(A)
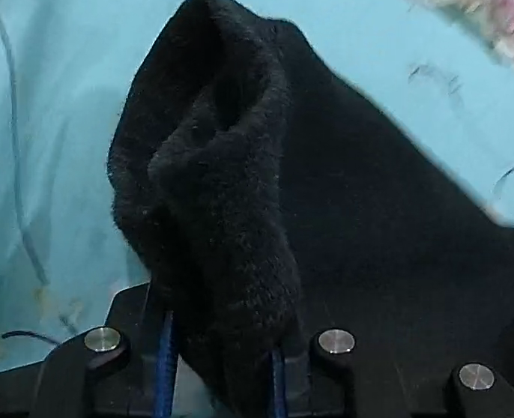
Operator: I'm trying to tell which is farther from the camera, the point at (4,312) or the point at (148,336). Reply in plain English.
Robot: Ranking the point at (4,312) and the point at (148,336) by depth, the farther comes out as the point at (4,312).
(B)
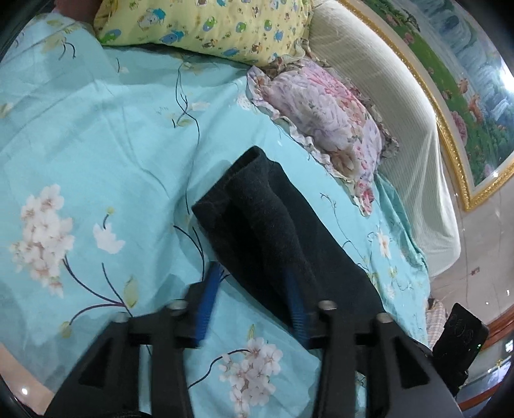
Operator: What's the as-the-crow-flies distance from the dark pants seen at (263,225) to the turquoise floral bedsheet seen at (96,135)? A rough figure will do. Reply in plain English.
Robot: Between the dark pants seen at (263,225) and the turquoise floral bedsheet seen at (96,135), the distance is 16 cm.
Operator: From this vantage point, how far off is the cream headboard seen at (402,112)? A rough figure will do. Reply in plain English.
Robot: The distance from the camera to the cream headboard seen at (402,112) is 41 cm.
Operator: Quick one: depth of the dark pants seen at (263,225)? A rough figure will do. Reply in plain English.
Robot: Looking through the camera, the dark pants seen at (263,225) are about 14 cm away.
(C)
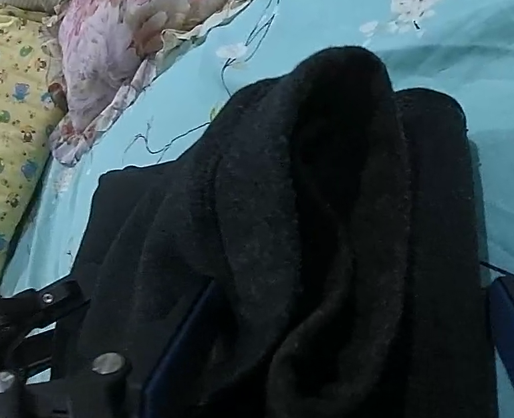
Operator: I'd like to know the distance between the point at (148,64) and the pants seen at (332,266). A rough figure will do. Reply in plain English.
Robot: The 3D distance between the point at (148,64) and the pants seen at (332,266) comes to 47 cm.
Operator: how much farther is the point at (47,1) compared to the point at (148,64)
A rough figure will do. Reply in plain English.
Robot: Along the optical axis, the point at (47,1) is offset behind the point at (148,64) by 14 cm.
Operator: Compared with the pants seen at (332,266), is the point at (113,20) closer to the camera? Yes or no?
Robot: no
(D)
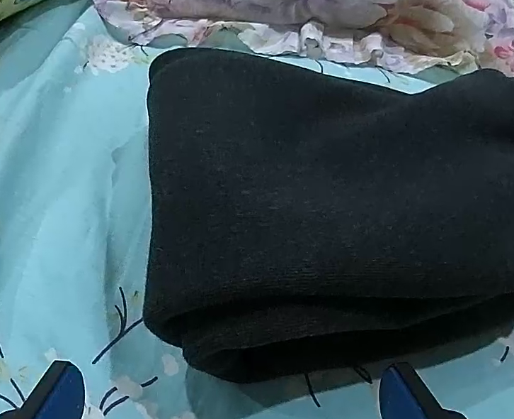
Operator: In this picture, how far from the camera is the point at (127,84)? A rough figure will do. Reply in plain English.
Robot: The distance between the lens and the point at (127,84) is 30 cm.
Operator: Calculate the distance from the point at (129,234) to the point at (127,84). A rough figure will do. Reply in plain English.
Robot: Between the point at (129,234) and the point at (127,84), the distance is 14 cm.
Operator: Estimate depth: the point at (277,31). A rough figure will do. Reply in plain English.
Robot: In this image, the depth of the point at (277,31) is roughly 37 cm.
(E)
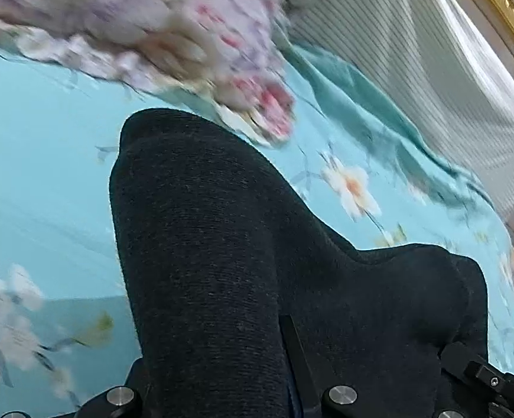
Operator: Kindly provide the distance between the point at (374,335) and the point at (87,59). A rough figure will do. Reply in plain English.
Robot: The point at (374,335) and the point at (87,59) sit about 34 cm from each other.
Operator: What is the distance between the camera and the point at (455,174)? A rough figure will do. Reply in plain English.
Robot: The depth of the point at (455,174) is 71 cm.
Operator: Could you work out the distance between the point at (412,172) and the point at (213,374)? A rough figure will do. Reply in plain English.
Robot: A straight line from the point at (412,172) to the point at (213,374) would be 64 cm long.
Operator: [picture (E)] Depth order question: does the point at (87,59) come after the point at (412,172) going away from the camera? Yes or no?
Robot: no
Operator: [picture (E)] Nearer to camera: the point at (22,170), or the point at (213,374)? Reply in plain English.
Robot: In the comparison between the point at (22,170) and the point at (213,374), the closer to the camera is the point at (213,374).
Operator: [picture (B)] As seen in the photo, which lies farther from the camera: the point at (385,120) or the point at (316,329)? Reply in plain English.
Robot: Given the point at (385,120) and the point at (316,329), the farther one from the lens is the point at (385,120).
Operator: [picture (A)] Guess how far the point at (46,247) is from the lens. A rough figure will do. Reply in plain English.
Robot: The camera depth at the point at (46,247) is 14 cm.
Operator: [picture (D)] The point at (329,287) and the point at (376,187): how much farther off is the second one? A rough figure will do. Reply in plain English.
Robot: The depth of the point at (376,187) exceeds that of the point at (329,287) by 4 cm.
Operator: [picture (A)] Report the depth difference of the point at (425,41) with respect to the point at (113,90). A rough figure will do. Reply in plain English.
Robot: The camera's distance to the point at (425,41) is greater than its distance to the point at (113,90) by 14 cm.
